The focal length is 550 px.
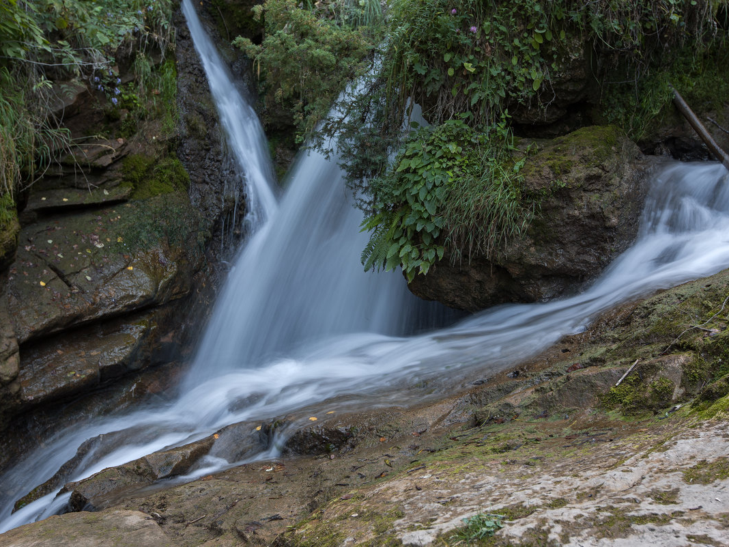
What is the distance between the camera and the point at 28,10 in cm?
578

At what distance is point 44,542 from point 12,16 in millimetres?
4783

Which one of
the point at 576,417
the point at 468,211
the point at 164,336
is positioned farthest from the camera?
the point at 164,336

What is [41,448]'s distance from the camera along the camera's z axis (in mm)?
5336

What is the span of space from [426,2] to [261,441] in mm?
4273

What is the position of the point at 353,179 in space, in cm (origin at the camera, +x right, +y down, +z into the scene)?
(-11, -102, 595)

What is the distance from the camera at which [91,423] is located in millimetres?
5521

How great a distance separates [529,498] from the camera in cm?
188

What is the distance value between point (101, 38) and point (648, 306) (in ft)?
19.9

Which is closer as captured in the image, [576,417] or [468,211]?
[576,417]

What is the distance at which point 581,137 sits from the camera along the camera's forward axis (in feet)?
17.8

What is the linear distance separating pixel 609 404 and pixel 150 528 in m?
2.36

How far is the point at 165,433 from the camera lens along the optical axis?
4868 millimetres

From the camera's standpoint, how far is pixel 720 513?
154 cm

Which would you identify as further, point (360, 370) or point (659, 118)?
point (659, 118)

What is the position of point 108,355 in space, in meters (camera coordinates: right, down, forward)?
(-2.62, 0.84, 5.60)

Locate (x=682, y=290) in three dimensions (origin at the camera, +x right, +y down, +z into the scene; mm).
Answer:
(2115, 113, 3656)

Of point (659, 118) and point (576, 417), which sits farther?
point (659, 118)

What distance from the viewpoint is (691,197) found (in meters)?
5.54

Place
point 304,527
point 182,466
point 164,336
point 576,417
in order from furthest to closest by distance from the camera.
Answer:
point 164,336 > point 182,466 > point 576,417 > point 304,527

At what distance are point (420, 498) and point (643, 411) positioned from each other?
4.04 feet

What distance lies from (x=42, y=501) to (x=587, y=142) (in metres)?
5.66

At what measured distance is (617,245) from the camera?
526 centimetres
